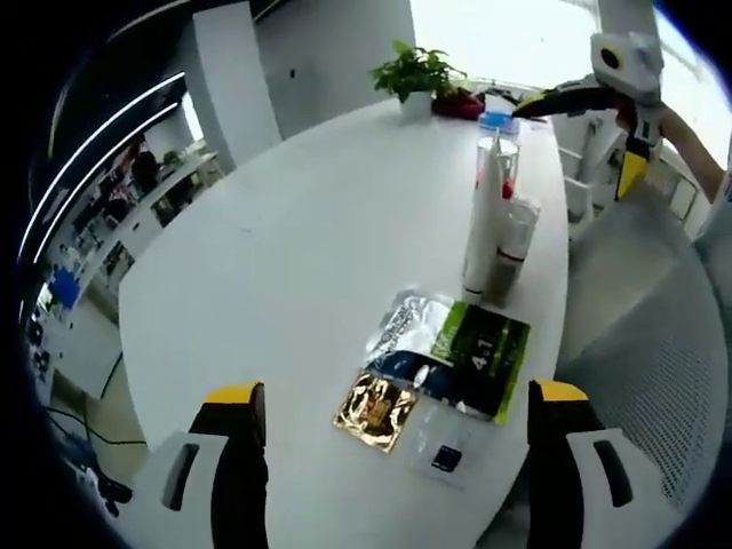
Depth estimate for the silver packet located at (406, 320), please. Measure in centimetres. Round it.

26 centimetres

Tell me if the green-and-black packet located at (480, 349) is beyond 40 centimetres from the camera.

No

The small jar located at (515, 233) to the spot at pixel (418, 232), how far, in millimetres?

186 millimetres

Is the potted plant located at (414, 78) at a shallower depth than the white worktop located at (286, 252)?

No

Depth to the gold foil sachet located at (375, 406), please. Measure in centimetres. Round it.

21 centimetres

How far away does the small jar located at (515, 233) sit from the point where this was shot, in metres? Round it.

0.18 metres

